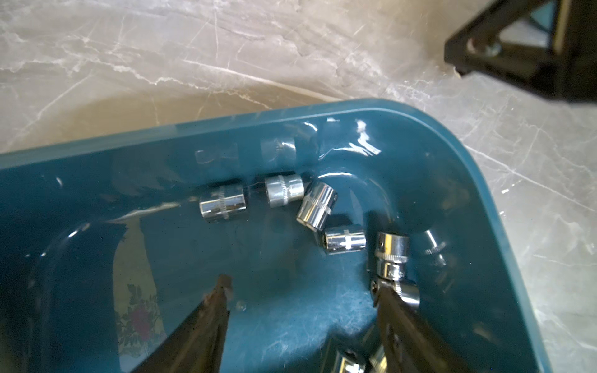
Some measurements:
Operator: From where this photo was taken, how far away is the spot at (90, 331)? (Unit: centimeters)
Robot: Roughly 11.6 centimeters
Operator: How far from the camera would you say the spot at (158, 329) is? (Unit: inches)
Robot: Roughly 4.7 inches
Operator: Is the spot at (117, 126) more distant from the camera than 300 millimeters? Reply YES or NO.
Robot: NO
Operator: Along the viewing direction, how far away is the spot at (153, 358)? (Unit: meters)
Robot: Roughly 0.061 meters
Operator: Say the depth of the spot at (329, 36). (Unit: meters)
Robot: Roughly 0.166 meters
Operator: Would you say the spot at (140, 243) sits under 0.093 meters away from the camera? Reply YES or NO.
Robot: NO
